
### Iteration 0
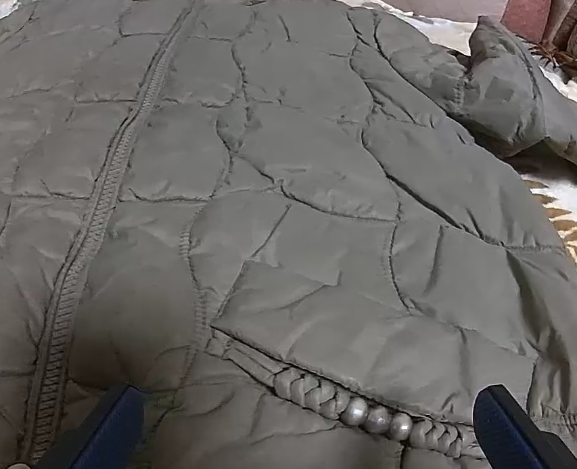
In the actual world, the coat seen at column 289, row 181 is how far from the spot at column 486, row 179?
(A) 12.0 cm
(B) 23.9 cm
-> A
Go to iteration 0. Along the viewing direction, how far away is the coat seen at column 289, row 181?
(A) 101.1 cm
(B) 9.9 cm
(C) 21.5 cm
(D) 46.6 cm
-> C
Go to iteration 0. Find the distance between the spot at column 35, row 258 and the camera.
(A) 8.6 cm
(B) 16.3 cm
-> B

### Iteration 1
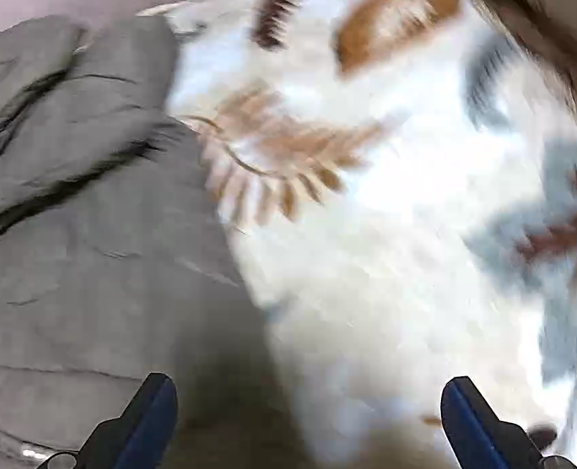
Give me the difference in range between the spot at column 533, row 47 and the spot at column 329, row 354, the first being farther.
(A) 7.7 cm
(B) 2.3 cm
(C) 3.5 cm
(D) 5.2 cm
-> A

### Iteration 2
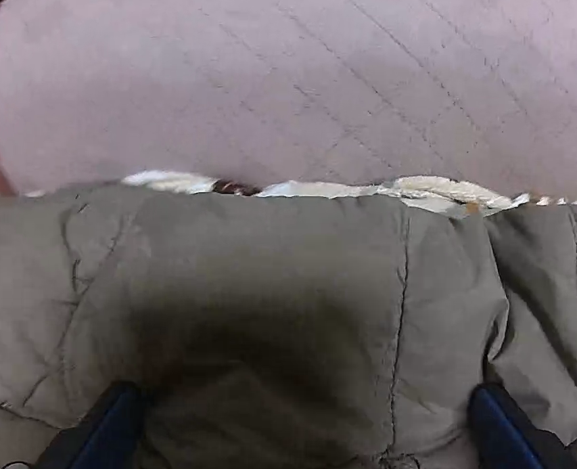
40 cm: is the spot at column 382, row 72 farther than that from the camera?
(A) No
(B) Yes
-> A
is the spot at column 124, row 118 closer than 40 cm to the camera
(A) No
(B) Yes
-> B
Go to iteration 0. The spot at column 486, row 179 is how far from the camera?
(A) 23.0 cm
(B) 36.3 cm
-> A

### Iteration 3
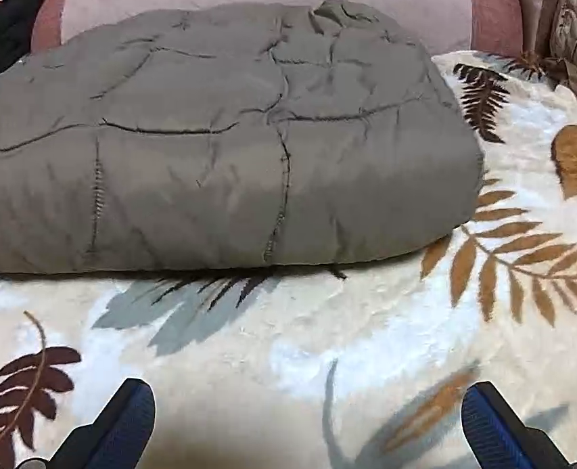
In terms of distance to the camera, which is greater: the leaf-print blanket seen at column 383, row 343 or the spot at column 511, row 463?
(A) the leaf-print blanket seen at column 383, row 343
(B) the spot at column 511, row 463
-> A
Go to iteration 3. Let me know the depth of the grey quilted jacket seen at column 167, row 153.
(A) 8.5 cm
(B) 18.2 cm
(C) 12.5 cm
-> B
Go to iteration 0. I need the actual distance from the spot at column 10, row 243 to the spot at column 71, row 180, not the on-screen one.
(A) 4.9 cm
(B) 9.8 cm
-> A
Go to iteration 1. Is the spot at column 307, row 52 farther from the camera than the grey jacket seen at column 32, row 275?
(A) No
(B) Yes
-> B
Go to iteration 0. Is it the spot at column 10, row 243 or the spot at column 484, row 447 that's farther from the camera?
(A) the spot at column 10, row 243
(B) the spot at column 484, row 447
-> A
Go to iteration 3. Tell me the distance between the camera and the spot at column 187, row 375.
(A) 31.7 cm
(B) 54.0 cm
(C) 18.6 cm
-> C
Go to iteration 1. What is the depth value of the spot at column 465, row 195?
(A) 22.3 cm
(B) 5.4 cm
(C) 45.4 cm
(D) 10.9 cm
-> A
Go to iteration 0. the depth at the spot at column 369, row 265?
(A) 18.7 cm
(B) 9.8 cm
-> A
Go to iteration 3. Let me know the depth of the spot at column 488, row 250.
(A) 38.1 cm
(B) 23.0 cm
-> B
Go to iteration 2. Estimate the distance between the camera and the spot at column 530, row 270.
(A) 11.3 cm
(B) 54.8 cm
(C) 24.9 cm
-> A
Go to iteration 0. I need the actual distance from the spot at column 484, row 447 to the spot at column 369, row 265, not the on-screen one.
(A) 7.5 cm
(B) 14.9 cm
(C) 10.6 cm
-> C
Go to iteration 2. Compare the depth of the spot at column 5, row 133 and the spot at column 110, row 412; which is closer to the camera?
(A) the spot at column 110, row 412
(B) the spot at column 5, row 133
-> A
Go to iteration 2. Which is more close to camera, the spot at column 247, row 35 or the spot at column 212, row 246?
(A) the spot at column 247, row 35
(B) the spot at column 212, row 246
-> B
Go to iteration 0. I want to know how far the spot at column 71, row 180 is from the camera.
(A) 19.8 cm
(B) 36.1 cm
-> A
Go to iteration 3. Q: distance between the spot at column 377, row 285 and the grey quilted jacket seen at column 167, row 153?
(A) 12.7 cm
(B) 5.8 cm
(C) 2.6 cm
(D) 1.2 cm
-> A
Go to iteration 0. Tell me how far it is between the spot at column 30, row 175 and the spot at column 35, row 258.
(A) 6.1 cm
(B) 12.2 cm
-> A
